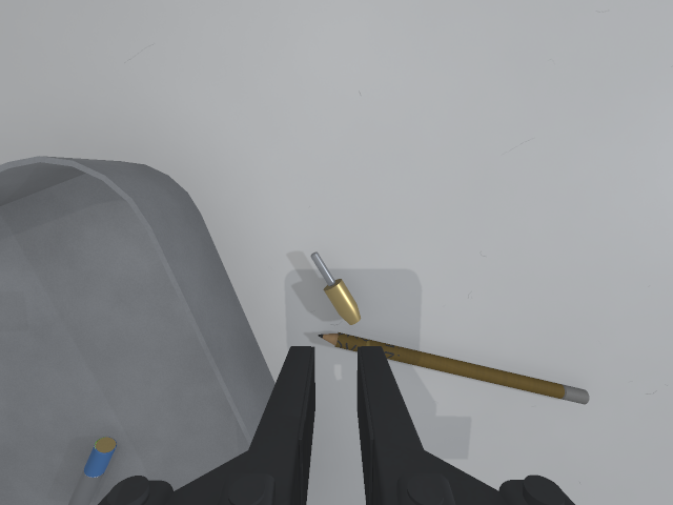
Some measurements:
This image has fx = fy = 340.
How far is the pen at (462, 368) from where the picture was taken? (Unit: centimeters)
17.3 cm
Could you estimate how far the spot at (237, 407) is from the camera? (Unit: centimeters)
13.7 cm
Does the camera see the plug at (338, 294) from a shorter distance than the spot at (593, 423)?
Yes
